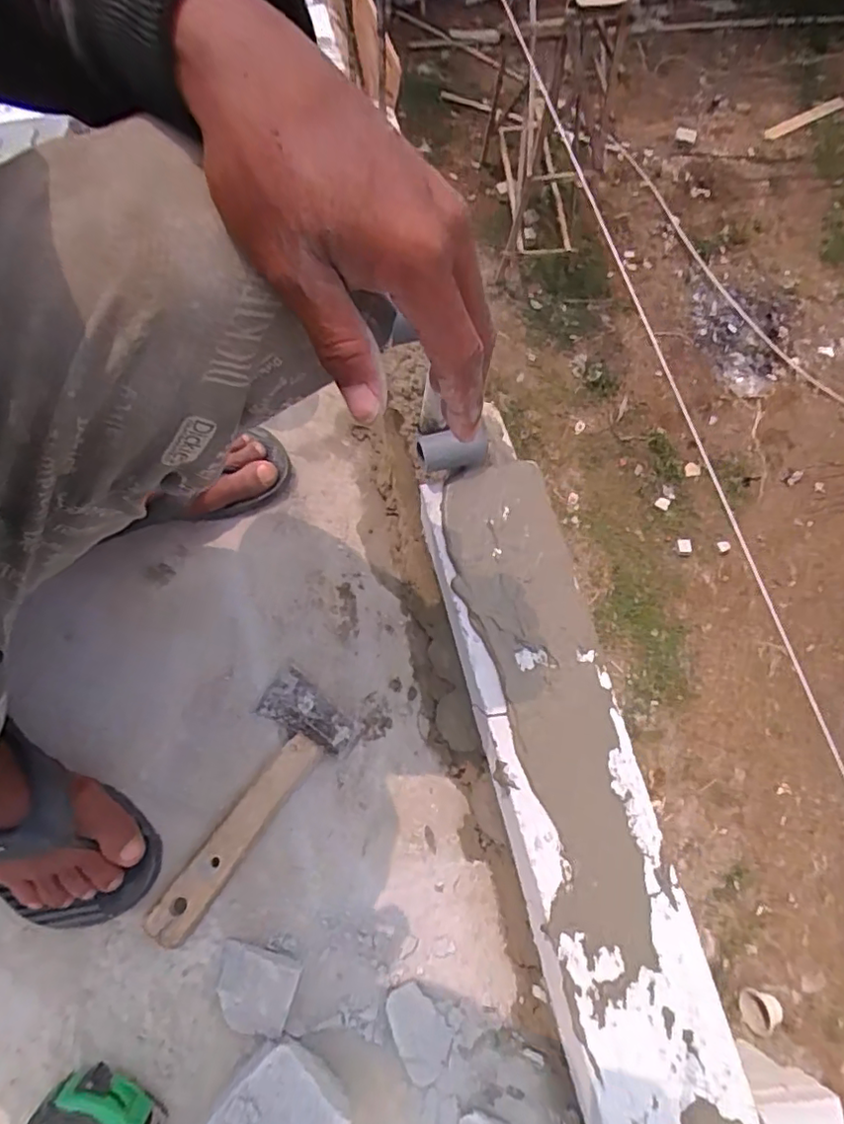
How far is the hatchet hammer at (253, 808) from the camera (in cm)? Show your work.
Edge pixels: (333, 705), (144, 929)
Actual size parallel to the image plane ≈ 25.4 cm
Apparent size = √((333 − 144)² + (929 − 705)²) = 293 px
Focal length ≈ 590 px
Distance from the camera = focal length × actual size / apparent size = 590 × 25.4 / 293 = 51.1 cm
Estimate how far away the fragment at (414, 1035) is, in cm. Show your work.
Edge pixels: (393, 989), (436, 1081)
Actual size parallel to the image plane ≈ 8.0 cm
Apparent size = √((436 − 393)² + (1081 − 989)²) = 102 px
Distance from the camera = focal length × actual size / apparent size = 590 × 8.0 / 102 = 46.3 cm
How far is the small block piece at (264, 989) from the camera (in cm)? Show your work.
Edge pixels: (265, 949), (242, 1034)
Actual size parallel to the image plane ≈ 7.0 cm
Apparent size = √((265 − 242)² + (1034 − 949)²) = 88 px
Distance from the camera = focal length × actual size / apparent size = 590 × 7.0 / 88 = 46.9 cm
